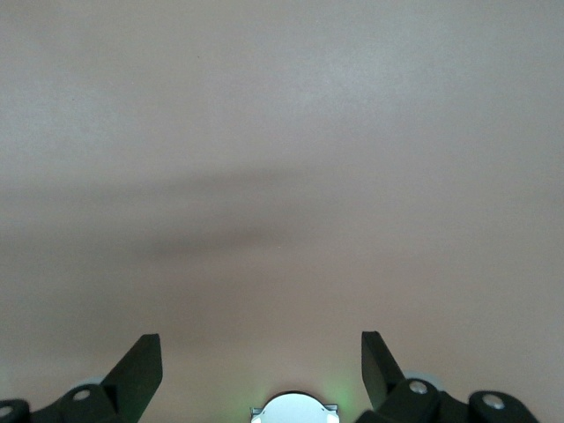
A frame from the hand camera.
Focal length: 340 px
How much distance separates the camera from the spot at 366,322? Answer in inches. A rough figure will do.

26 inches

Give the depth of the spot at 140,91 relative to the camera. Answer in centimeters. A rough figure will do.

57 centimeters

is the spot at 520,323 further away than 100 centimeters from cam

nope

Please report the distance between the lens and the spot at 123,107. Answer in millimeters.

578 millimeters

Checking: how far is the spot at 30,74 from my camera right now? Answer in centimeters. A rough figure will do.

57 centimeters

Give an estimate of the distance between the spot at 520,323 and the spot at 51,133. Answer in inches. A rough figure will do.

37 inches

